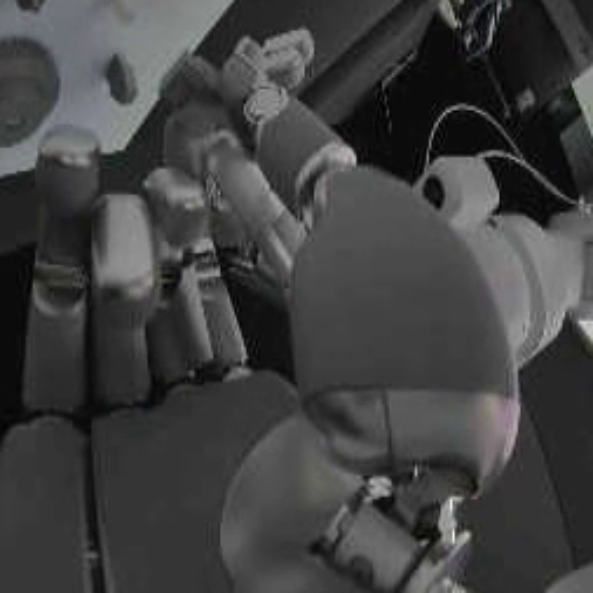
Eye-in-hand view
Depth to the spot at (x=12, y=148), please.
The spot at (x=12, y=148) sits about 5.6 in away.
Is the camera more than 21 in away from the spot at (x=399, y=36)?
Yes
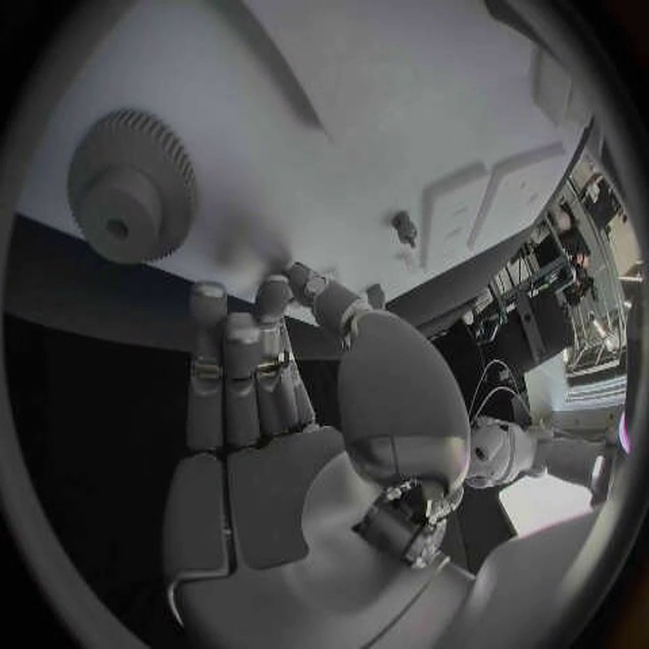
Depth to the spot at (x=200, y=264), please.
The spot at (x=200, y=264) sits about 3.9 in away.
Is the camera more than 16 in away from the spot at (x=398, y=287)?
No
